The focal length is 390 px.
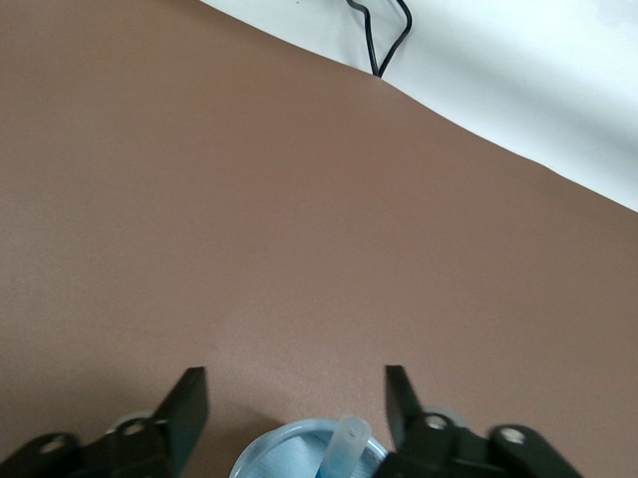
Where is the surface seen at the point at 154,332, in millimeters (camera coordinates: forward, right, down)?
(268, -117, 64)

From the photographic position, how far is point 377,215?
34.7cm

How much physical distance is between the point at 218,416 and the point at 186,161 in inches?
8.03

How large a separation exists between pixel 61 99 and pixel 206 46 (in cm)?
14.4

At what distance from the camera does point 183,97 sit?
355 millimetres

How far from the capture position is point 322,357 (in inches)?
11.23

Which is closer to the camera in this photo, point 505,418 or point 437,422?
point 437,422

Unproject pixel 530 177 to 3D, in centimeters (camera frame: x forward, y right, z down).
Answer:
(40.6, 22.2, -6.7)

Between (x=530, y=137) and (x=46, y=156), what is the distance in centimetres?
48.5

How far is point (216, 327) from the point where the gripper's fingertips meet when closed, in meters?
0.13

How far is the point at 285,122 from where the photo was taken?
367 mm

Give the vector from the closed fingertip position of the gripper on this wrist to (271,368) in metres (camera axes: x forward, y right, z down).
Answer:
(0.110, -0.025, 0.032)

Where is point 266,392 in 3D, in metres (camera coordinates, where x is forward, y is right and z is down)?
(0.267, -0.038, 0.106)

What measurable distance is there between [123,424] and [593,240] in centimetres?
43.8

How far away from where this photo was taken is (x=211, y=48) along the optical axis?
0.39 meters

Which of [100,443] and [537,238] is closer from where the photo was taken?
[100,443]

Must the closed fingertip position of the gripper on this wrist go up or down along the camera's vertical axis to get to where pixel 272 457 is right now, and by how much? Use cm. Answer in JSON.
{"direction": "down", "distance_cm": 7.1}

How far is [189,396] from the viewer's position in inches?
5.20

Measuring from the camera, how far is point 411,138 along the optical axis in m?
0.39

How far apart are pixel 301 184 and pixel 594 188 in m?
0.34

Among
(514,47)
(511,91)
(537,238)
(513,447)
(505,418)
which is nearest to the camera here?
(513,447)

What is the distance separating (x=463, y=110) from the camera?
0.44m

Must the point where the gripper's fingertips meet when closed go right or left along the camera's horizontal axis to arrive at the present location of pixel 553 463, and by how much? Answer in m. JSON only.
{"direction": "right", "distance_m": 0.066}

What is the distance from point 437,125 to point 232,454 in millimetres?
355

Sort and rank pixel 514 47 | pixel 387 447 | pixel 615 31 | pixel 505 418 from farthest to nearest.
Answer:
pixel 615 31 > pixel 514 47 > pixel 505 418 > pixel 387 447

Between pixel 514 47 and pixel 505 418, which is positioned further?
pixel 514 47

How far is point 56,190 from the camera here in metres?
0.29
